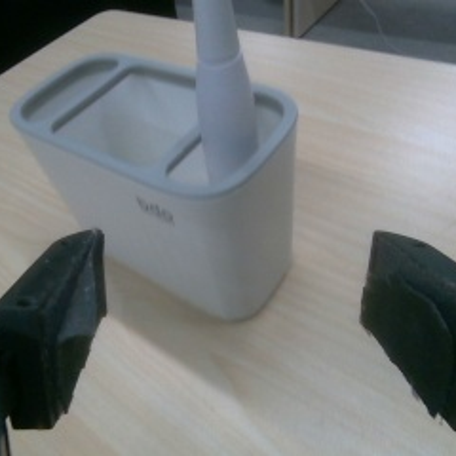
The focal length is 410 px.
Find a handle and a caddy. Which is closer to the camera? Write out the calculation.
Handle: at (225, 105), depth: about 15.9 cm
Caddy: at (175, 219), depth: about 18.0 cm
Comparison: 15.9 < 18.0
Closer to the camera: handle
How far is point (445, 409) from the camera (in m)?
0.073
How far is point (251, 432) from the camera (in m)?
0.207
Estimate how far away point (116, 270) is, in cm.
28.7
